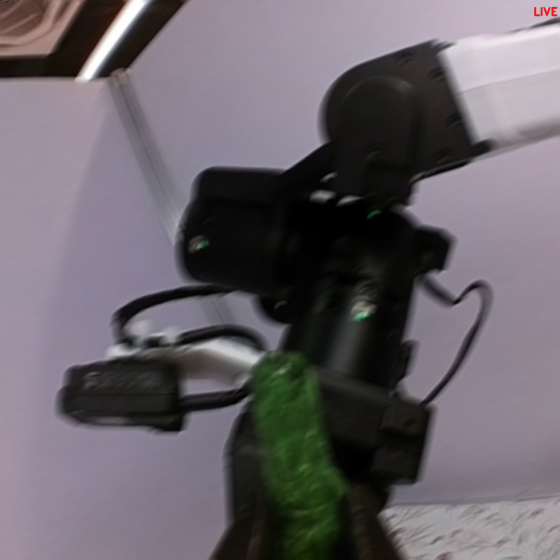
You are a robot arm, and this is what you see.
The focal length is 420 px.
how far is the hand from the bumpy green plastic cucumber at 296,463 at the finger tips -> 1.5 cm
